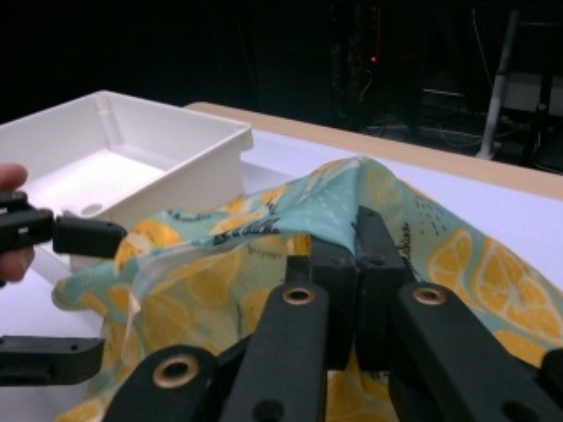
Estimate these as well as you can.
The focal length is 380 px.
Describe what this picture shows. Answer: Black gripper jaws hold up a fruit-patterned cloth over a pale table, with an open white container to the left and a dark background behind.
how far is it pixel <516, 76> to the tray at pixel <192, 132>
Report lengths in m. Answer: Approximately 1.444 m
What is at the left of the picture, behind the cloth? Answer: An open white plastic bin
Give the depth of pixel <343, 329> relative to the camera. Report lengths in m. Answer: Approximately 0.079 m
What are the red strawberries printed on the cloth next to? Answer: The cloth is printed with yellow-orange citrus slices, not red strawberries.
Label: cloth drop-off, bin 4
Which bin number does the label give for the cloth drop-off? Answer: The label gives bin 4 for the cloth drop-off.
